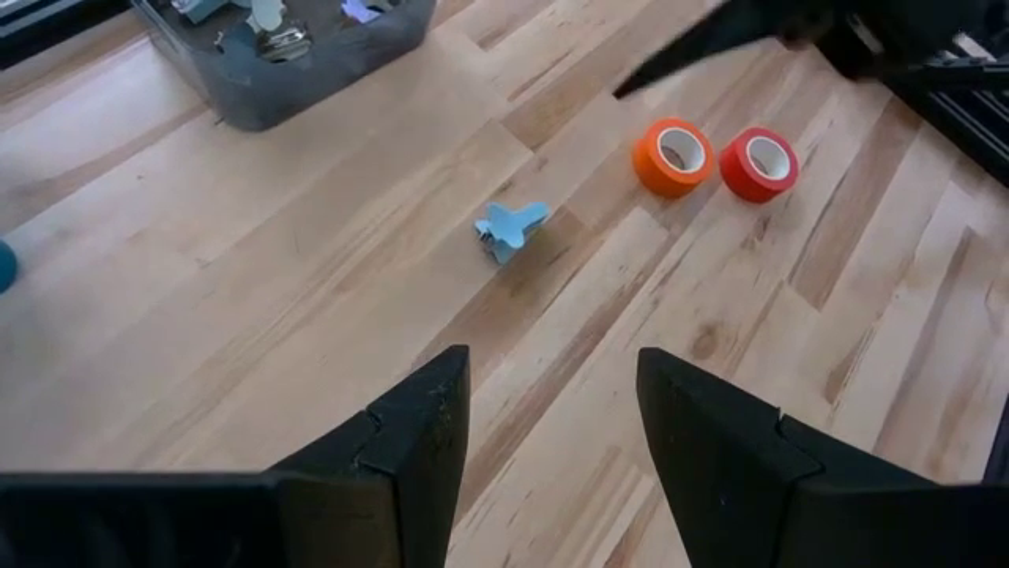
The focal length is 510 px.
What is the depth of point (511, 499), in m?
0.321
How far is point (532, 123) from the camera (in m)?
0.419
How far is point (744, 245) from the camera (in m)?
0.436
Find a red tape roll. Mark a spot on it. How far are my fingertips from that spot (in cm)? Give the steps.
Where the fingertips would meet: at (555, 377), depth ≈ 11.0 cm
Red tape roll: at (759, 164), depth ≈ 45.0 cm
Forward = object depth − fingertip depth = 45.0 − 11.0 = 34.0 cm
Right of the fingertips ≈ 21.2 cm
Down from the fingertips ≈ -12.8 cm
Distance = √(forward² + right² + down²) = √(34.0² + 21.2² + (-12.8)²) = 42.1 cm
